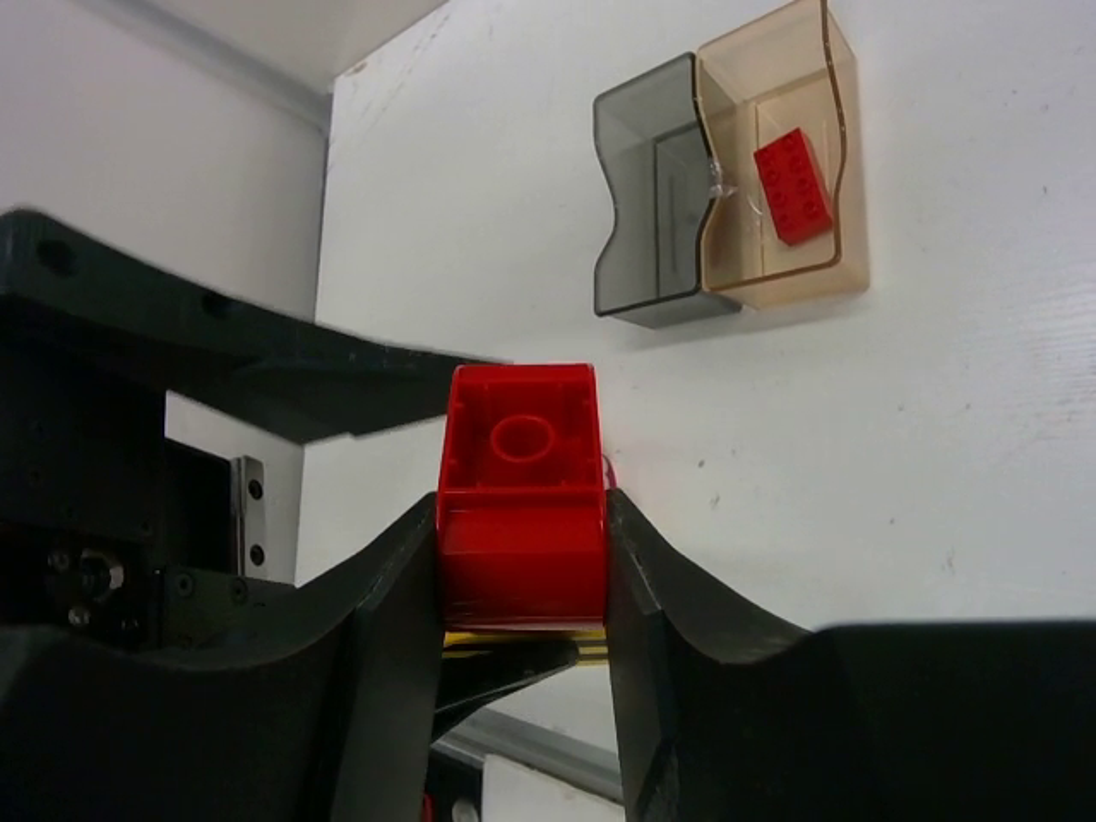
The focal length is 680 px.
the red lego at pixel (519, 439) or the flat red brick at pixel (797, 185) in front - the red lego
